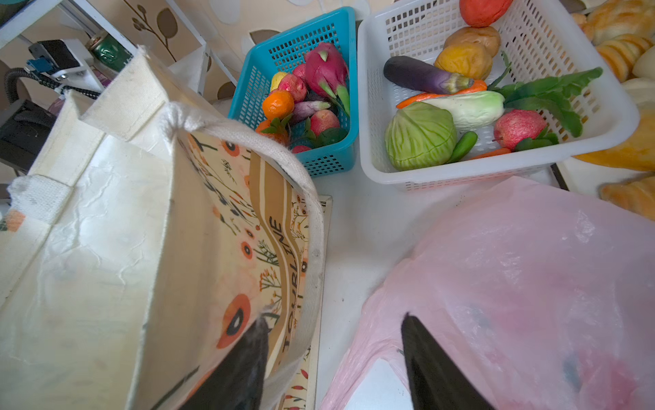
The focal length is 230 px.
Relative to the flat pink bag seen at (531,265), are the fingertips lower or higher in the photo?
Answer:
The fingertips are lower in the photo.
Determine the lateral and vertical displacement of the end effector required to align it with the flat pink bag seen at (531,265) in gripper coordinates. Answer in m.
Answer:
Move the gripper 0.194 m to the right and 0.068 m down.
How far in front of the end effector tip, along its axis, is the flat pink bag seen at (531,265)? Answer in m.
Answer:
0.110 m in the pointing direction.
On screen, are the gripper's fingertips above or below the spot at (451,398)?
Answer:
In the camera image, the gripper's fingertips are above the spot at (451,398).
